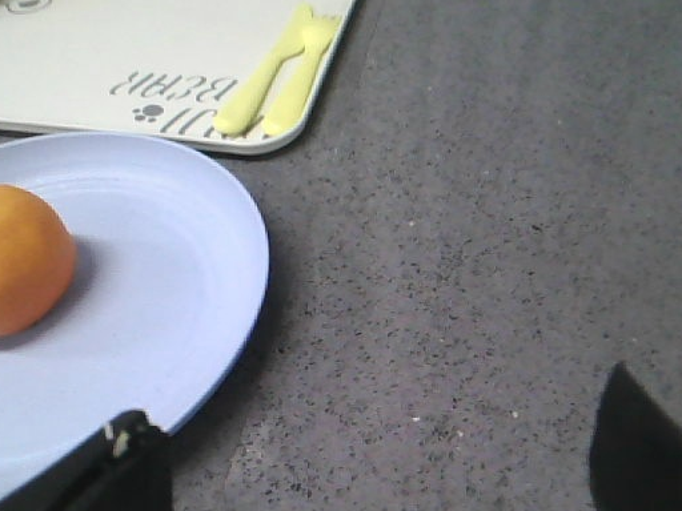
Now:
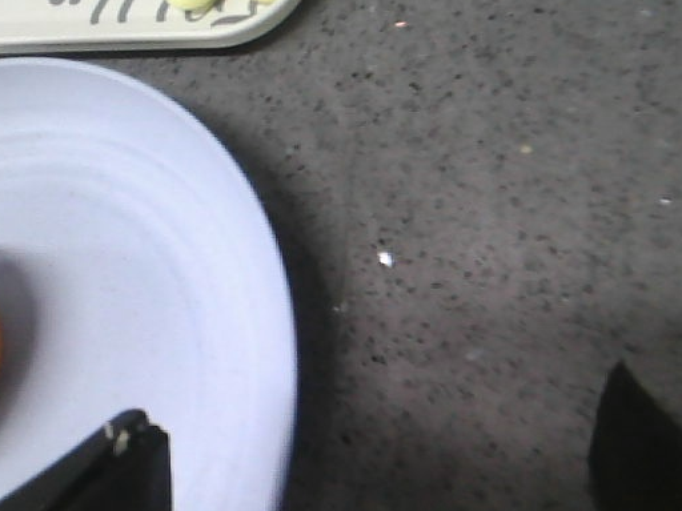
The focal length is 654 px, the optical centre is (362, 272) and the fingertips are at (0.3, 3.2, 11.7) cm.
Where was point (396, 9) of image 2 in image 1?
[349, 152]
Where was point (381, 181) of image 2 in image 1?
[326, 229]
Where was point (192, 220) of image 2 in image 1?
[211, 230]
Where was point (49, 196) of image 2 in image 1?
[115, 212]
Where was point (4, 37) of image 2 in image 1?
[103, 128]
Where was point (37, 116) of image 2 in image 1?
[122, 166]
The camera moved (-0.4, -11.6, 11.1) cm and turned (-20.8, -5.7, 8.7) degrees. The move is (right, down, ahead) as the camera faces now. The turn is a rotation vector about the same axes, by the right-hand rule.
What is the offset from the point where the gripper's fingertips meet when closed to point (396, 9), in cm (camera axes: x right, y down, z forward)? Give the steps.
In image 1: (349, 152)
Lens distortion: small
Without the rotation = (349, 152) rotated by (20.8, 5.7, -8.7) degrees = (377, -125)
Shift in y = -125 − 9 = -134 px
Pixels from centre = -125 − 272 = -397 px
Depth = (focal length × move down − pixels from centre × move ahead) / shift = (654 × (-11.6) − (-397) × 11.1) / (-134) = (-7586.4 − (-4406.7)) / (-134) = -3179.7 / (-134) = 23.7 cm
Right of the camera = (x − centre x) × depth / focal length = (396 − 362) × 23.7 / 654 = 1.2 cm
Down from the camera = (y − centre y) × depth / focal length = (9 − 272) × 23.7 / 654 = -9.5 cm
Offset = (right, down, depth) − fingertips = (1.2, -9.5, 23.7) − (0.3, 3.2, 11.7) = (0.9, -12.7, 12.0) cm
Would closing now pinch that exact spot? no
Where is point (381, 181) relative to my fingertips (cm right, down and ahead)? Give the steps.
In image 1: (326, 229)
Lens distortion: small
Without the rotation = (326, 229) rotated by (20.8, 5.7, -8.7) degrees = (365, -24)
Shift in y = -24 − 181 = -205 px
Pixels from centre = -24 − 272 = -296 px
Depth = (focal length × move down − pixels from centre × move ahead) / shift = (654 × (-11.6) − (-296) × 11.1) / (-205) = (-7586.4 − (-3285.6)) / (-205) = -4300.8 / (-205) = 21.0 cm
Right of the camera = (x − centre x) × depth / focal length = (381 − 362) × 21.0 / 654 = 0.6 cm
Down from the camera = (y − centre y) × depth / focal length = (181 − 272) × 21.0 / 654 = -2.9 cm
Offset = (right, down, depth) − fingertips = (0.6, -2.9, 21.0) − (0.3, 3.2, 11.7) = (0.3, -6.1, 9.3) cm
Would closing now pinch that exact spot? no
